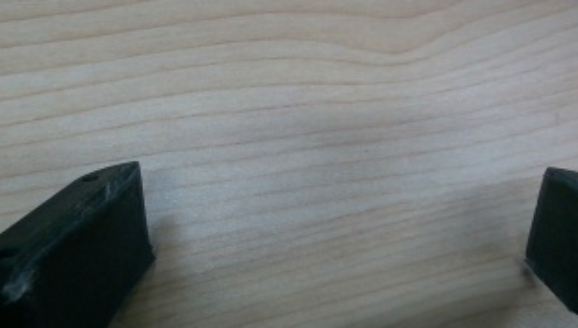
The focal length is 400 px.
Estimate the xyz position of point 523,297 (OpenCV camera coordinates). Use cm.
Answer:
(5.6, 3.2, 9.4)

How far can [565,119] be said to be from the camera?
0.12 meters

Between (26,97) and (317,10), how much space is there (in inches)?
3.66

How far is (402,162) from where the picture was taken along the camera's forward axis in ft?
0.36

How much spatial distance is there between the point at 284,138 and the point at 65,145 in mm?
60

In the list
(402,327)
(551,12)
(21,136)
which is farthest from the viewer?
(551,12)

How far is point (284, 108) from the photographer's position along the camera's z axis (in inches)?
4.61

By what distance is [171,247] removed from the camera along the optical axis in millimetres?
100

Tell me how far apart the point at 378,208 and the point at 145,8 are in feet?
0.33

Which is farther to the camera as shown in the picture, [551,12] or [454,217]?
[551,12]

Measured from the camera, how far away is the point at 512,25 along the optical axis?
13.2 centimetres

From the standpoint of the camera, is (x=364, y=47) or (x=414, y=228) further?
(x=364, y=47)

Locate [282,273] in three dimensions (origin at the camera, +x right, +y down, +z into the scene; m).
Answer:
(-0.001, 0.026, 0.097)

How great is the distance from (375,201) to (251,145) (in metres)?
0.04

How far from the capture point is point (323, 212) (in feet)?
0.34

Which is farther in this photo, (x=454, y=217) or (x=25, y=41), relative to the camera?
(x=25, y=41)

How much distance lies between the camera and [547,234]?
0.08m

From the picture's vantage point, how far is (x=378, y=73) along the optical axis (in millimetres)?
123

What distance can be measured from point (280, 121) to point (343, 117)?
0.02 meters

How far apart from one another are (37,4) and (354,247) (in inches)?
5.06

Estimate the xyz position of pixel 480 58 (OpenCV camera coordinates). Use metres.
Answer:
(0.061, -0.034, 0.126)

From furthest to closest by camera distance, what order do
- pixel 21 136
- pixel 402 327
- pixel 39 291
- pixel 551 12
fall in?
pixel 551 12 > pixel 21 136 > pixel 402 327 > pixel 39 291

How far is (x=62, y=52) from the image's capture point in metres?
0.13
